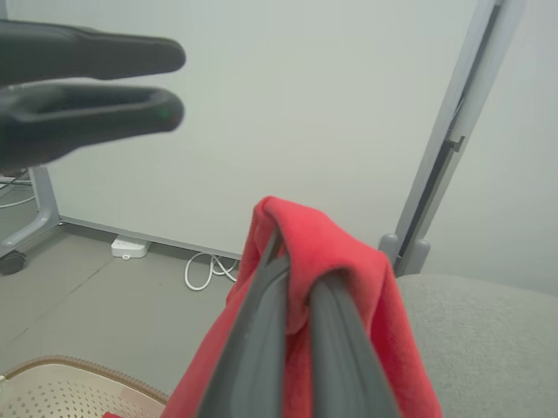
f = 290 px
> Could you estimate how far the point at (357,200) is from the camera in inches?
26.2 inches
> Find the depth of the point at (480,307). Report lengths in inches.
13.2 inches
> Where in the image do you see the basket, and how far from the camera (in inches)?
(64,361), 16.9 inches
